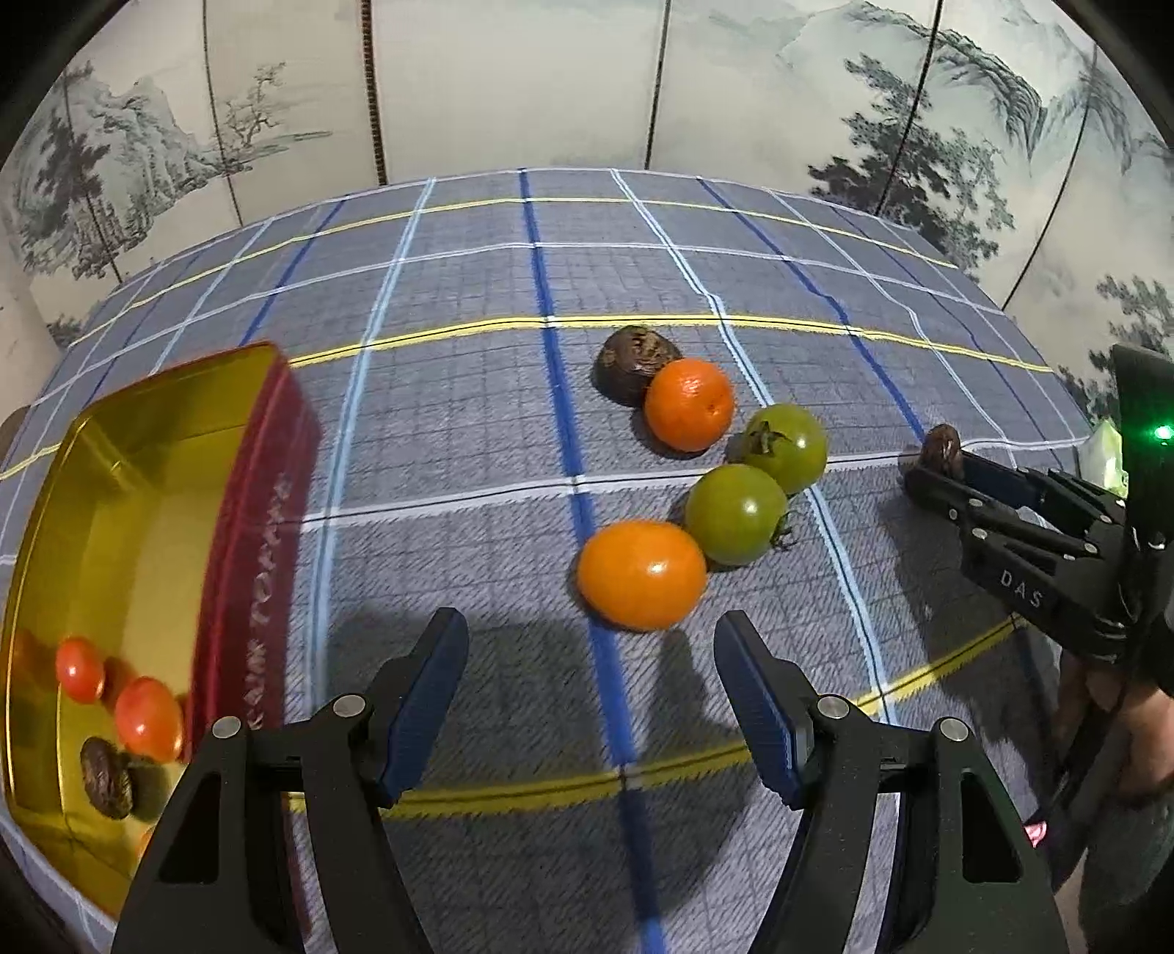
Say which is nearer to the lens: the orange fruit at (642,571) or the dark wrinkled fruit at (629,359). orange fruit
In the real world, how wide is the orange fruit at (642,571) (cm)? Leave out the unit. 3.9
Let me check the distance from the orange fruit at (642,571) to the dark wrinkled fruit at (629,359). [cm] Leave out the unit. 10.2
